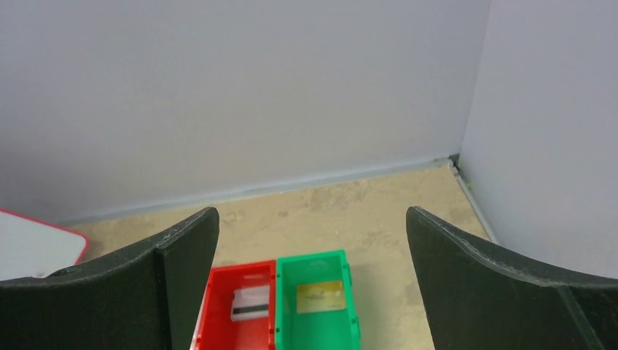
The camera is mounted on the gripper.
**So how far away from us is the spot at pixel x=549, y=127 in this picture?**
roughly 42.1 cm

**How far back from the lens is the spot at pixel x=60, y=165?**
roughly 71.6 cm

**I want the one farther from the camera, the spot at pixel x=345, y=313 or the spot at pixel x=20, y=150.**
the spot at pixel x=20, y=150

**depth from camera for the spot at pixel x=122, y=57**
roughly 55.3 cm

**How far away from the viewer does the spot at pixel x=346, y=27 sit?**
roughly 53.6 cm

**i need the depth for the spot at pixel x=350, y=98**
roughly 63.4 cm

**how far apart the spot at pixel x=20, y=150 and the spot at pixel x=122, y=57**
roughly 36.1 cm

